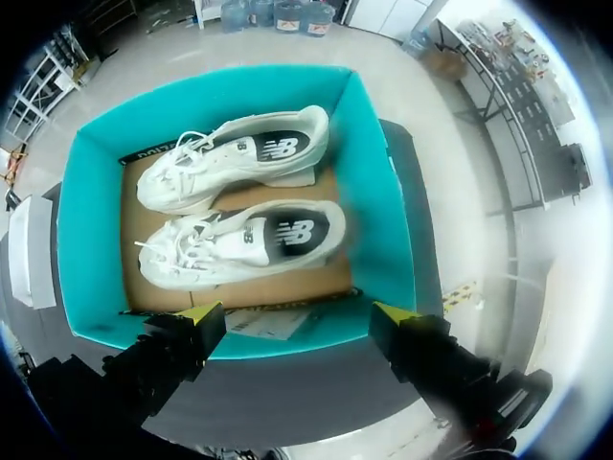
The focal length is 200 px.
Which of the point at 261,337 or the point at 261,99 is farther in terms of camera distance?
the point at 261,99

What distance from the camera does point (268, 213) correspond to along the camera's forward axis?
0.727 ft

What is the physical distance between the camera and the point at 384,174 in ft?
0.595

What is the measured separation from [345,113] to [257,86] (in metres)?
0.117

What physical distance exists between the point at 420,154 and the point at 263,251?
159.3 cm

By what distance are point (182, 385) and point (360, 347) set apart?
34.4 cm

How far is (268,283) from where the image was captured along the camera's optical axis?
0.291m

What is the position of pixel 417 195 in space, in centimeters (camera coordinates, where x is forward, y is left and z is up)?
(34.8, -23.2, 7.3)

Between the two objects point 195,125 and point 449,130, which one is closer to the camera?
point 195,125

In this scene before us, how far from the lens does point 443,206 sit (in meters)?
1.275

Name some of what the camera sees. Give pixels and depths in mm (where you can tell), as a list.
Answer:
- white lace-up sneaker (240, 244)
- open teal cardboard shoebox (378, 220): 209 mm

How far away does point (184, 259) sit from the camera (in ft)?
0.658

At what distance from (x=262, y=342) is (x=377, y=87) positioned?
1.888 metres

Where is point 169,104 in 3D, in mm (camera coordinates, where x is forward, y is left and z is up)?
(177, 165, 161)

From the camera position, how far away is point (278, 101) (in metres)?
0.225

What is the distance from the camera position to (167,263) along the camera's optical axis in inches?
7.88

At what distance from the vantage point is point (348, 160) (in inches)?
10.02

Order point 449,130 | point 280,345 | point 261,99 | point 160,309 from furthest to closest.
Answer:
point 449,130, point 160,309, point 261,99, point 280,345
